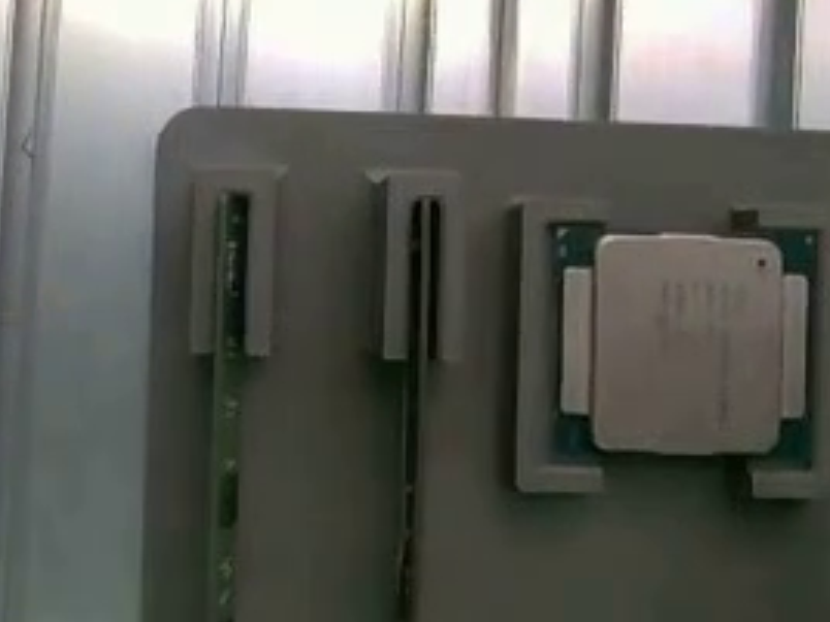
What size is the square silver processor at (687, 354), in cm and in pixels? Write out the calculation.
True size ≈ 4.2 cm
Edge pixels: (687, 236), (687, 453)
Apparent size = 453 − 236 = 217 px
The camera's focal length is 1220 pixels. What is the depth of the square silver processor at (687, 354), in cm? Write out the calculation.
Distance = focal length × true size / apparent size = 1220 × 4.2 / 217 = 23.6 cm
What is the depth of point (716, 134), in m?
0.255
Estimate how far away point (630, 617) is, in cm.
24.9
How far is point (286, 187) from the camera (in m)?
0.252
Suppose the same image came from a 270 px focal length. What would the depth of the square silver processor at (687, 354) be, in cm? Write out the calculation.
Distance = focal length × true size / apparent size = 270 × 4.2 / 217 = 5.2 cm
